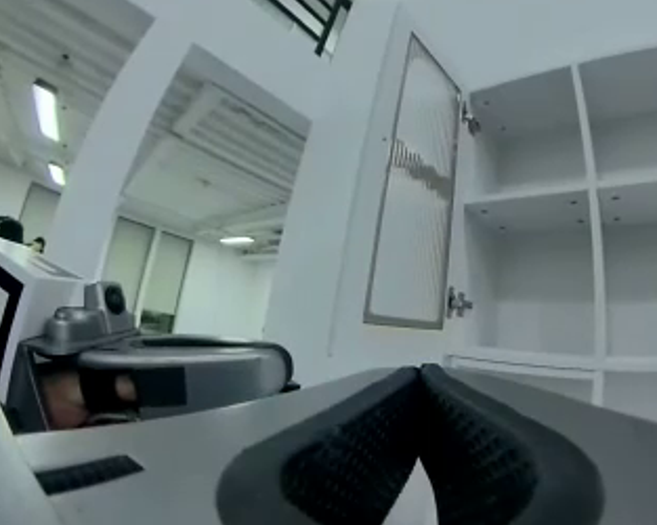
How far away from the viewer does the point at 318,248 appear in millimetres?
1473

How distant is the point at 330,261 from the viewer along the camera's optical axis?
138.1cm

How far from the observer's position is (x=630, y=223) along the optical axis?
0.522 metres

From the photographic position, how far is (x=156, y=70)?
1.277m

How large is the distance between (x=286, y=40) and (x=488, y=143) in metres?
1.534

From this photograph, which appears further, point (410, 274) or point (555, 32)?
point (555, 32)

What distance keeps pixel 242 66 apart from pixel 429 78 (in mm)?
1378

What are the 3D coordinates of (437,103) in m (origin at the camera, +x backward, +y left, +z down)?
(-0.580, -0.219, -0.332)

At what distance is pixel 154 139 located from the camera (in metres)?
2.794

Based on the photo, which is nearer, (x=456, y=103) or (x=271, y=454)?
(x=271, y=454)

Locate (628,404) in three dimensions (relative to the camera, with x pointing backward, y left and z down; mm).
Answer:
(-487, -622, 354)

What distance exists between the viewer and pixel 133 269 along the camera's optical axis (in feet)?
19.862

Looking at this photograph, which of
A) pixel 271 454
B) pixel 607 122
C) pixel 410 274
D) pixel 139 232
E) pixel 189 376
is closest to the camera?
pixel 271 454

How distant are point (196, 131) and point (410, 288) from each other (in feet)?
8.408

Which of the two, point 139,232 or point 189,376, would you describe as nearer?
point 189,376

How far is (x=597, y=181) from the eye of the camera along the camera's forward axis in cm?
42.9

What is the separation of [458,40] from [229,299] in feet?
21.031

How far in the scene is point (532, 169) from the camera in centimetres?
73.8

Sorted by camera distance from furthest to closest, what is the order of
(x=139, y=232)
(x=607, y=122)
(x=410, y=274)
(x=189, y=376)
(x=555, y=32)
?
(x=139, y=232), (x=555, y=32), (x=607, y=122), (x=410, y=274), (x=189, y=376)

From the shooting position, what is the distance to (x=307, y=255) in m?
1.519

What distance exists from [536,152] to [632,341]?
573mm

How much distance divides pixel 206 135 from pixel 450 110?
7.957ft

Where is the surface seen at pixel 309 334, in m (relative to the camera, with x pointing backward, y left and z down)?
(-1.380, 0.083, 0.305)
